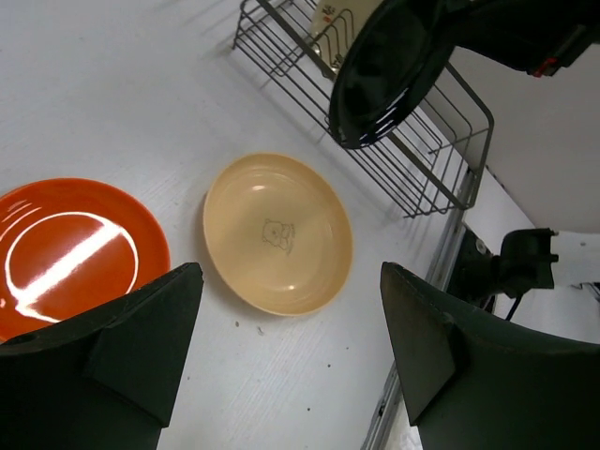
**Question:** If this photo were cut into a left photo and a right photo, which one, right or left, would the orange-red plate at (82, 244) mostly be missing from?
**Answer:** right

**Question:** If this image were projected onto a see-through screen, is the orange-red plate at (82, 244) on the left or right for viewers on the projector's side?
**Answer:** left

